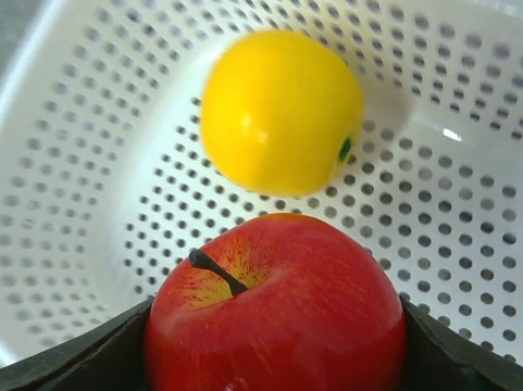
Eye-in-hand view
Robot, how far forward along the tool axis is the yellow fruit seen at [282, 109] from your fingertips in centimeters? Tell me briefly. Roughly 8.0 centimetres.
What's the camera's distance to the basket seen at [25, 163] in centimeters? Tell me briefly. Roughly 23.9 centimetres.
The basket seen at [25, 163]: left or right of the hand? Tell me briefly. Hmm, left.
gripper axis vs the yellow fruit seen at [282, 109]: inside 5 centimetres? (yes/no) Yes
Compute the depth of the red apple seen at [276, 348] in camera coordinates. In centimeters, please. Answer in a sentence. The red apple seen at [276, 348] sits about 10.0 centimetres away.
